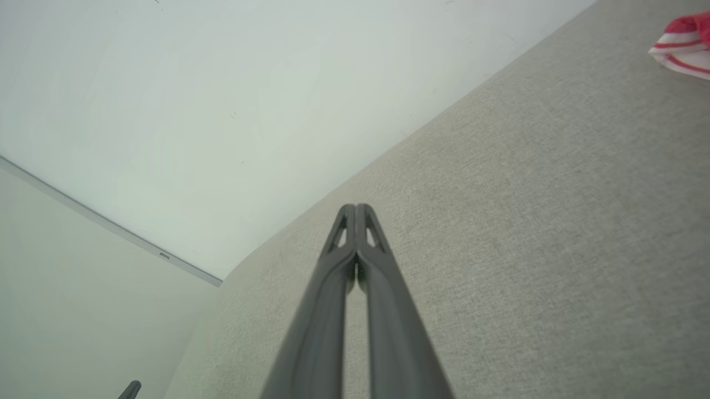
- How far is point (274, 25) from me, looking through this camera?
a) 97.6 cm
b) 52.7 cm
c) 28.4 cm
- b
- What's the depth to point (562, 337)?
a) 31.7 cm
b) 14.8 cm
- b
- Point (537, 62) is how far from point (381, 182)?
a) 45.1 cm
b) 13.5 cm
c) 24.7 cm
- c
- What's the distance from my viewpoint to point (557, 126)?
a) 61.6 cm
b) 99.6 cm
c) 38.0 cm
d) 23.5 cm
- d
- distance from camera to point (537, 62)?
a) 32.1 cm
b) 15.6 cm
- a
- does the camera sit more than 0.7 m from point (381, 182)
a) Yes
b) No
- b
